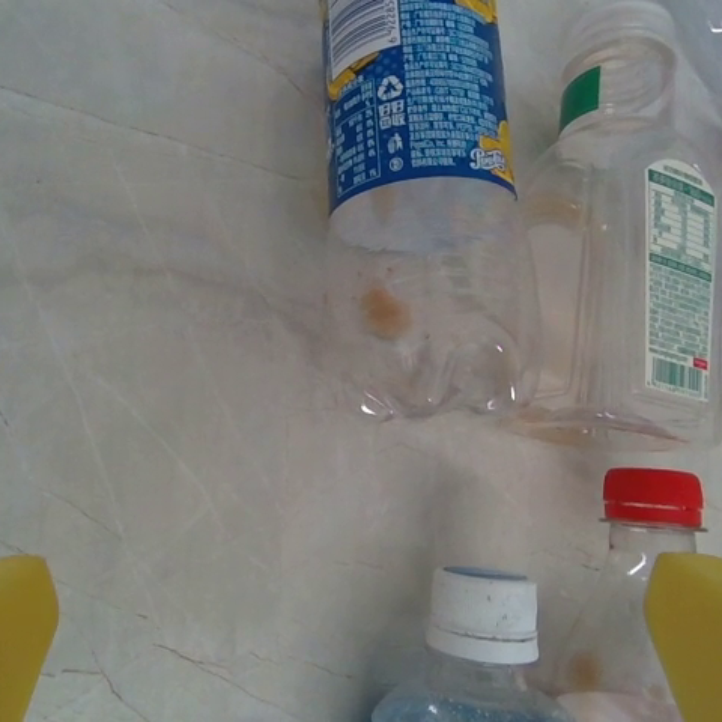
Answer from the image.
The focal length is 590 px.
[request] What is the remaining forward travel for the fingers to reach the red cap at (640, 495)? Give it in centimeters.
[reply] 8.2cm
[request] Checking alignment with the red cap at (640, 495): does the arm go left or right?
[reply] right
